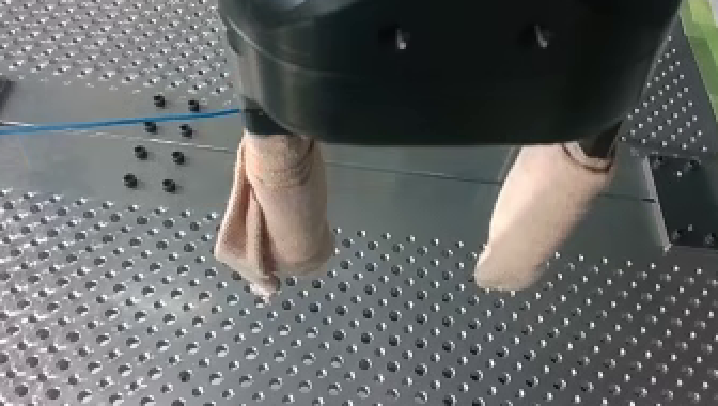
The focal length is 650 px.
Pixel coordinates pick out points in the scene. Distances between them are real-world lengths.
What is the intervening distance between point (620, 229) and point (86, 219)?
17.09 inches

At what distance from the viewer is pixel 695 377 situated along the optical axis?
1.554 feet

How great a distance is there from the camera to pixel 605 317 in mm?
497

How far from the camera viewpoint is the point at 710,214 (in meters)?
0.562

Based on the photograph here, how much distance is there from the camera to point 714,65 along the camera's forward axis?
0.690 metres

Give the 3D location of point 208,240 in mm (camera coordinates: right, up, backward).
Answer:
(-116, -29, -506)

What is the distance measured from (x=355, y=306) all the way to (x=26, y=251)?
9.61 inches

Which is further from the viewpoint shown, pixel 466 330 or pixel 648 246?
pixel 648 246

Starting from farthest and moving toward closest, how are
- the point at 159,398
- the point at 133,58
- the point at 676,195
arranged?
the point at 133,58 → the point at 676,195 → the point at 159,398

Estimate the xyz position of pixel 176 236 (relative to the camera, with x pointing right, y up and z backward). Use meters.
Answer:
(-0.141, -0.026, -0.505)

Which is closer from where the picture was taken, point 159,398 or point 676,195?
point 159,398

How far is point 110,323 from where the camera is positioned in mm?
456

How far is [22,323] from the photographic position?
0.451 metres

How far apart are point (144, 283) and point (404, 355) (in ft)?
0.644

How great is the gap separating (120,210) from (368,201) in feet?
0.641

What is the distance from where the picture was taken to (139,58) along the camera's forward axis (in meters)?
0.612

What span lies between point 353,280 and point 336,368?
7.2 centimetres

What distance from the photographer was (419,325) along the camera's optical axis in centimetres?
47.7

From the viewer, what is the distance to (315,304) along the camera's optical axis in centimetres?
48.1

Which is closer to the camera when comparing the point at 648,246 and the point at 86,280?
the point at 86,280

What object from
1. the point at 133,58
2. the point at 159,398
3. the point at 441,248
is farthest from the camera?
the point at 133,58

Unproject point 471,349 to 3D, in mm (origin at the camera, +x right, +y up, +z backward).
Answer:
(83, -108, -475)

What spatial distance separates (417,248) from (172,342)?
19.7cm
